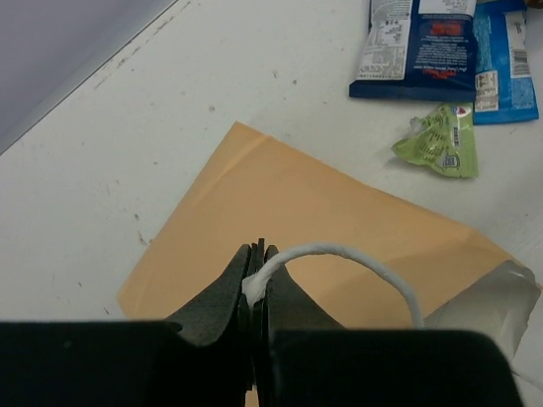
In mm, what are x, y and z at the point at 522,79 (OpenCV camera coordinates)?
(275, -136, 415)

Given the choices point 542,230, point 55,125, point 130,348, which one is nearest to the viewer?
point 130,348

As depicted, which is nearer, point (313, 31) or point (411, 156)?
point (411, 156)

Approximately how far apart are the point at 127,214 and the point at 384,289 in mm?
322

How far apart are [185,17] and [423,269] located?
44.6 centimetres

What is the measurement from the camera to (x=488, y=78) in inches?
16.62

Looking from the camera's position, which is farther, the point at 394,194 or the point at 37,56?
the point at 37,56

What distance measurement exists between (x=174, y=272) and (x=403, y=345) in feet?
1.472

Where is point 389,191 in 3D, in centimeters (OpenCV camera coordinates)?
(13.4, -1.4, 43.6)

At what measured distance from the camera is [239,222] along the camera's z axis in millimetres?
457

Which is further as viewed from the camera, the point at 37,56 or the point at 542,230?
the point at 37,56

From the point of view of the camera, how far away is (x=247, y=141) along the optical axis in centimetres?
47.8

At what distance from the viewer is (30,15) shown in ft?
1.472

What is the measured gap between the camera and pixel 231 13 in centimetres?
51.7

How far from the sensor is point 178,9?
1.750ft

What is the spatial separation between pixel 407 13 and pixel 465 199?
215 millimetres

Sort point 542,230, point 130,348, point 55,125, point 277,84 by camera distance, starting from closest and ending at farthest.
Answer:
point 130,348, point 542,230, point 277,84, point 55,125

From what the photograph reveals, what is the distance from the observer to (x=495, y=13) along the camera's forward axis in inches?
16.89

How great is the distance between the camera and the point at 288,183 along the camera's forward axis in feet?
1.500

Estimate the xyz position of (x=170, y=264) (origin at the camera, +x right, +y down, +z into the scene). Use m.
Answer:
(-0.121, 0.073, 0.463)

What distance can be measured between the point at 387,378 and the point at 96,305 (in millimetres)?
502

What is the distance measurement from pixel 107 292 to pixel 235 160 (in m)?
0.225

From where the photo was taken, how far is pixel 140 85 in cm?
52.0
